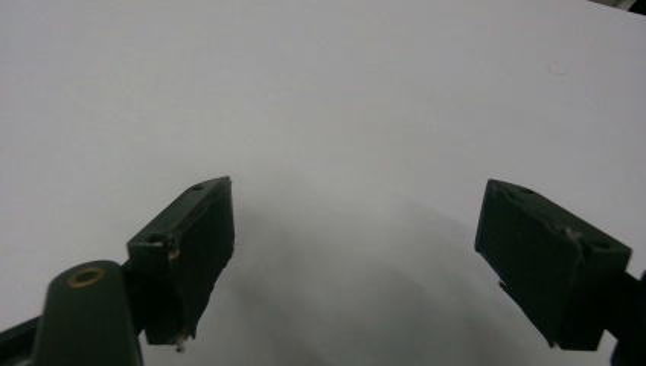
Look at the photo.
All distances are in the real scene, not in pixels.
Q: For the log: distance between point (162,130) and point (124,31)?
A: 89 millimeters
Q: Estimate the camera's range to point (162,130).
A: 161 millimeters
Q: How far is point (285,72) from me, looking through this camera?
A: 195 millimeters
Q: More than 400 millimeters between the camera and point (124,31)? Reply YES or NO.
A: NO
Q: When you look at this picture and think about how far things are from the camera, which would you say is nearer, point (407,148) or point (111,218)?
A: Point (111,218)
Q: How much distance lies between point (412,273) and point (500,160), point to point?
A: 83 millimeters
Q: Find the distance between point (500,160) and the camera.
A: 172 millimeters
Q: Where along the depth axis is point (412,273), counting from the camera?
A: 134 millimeters
